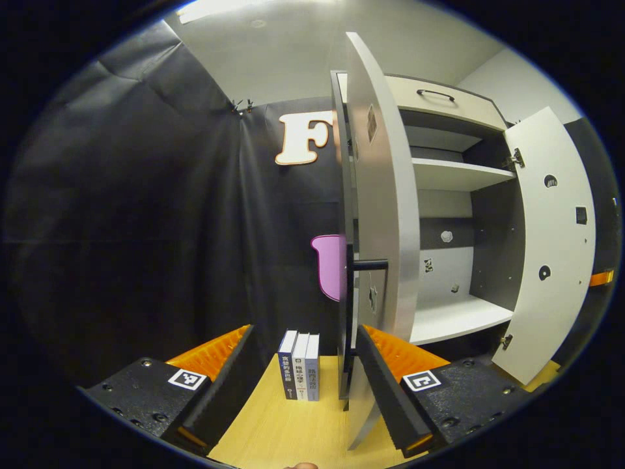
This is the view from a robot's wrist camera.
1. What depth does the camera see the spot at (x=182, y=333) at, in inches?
about 16.5 in
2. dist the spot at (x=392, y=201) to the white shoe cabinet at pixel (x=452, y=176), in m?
about 0.472 m
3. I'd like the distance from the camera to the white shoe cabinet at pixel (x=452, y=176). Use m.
about 0.444 m
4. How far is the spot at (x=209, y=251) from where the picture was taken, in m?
about 0.615 m
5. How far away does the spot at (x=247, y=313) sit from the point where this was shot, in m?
about 0.769 m
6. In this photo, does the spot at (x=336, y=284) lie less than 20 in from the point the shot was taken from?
no
